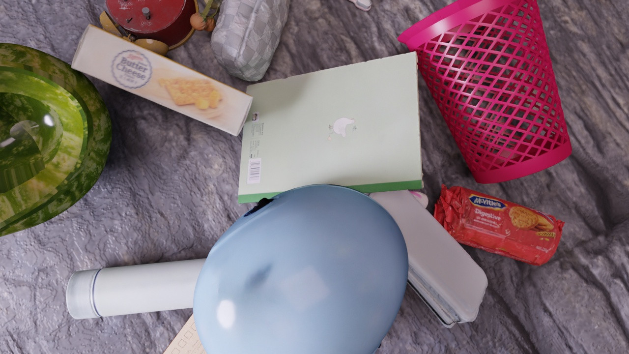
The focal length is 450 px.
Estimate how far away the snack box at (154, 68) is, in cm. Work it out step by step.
Edge pixels: (78, 45), (247, 117)
Physical span: about 23.9 cm
Apparent span = sqrt((247 - 78)^2 + (117 - 45)^2) = 184 px
Distance = focal length * physical span / apparent span = 450 * 23.9 / 184 = 58.5 cm
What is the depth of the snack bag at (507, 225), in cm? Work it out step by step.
Edge pixels: (434, 206), (558, 244)
Physical span: about 18.2 cm
Apparent span = sqrt((558 - 434)^2 + (244 - 206)^2) = 130 px
Distance = focal length * physical span / apparent span = 450 * 18.2 / 130 = 63.0 cm
